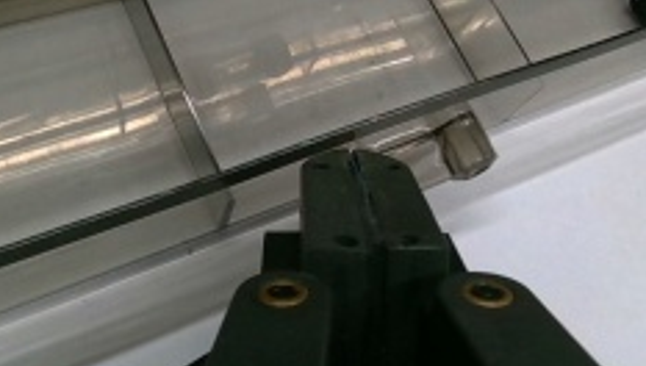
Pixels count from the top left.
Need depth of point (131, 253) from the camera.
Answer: approximately 107 mm
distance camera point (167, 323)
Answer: approximately 109 mm
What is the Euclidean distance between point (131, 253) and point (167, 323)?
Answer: approximately 14 mm
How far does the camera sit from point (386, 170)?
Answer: approximately 98 mm
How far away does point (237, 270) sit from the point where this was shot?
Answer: approximately 110 mm
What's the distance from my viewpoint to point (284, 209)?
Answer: approximately 113 mm
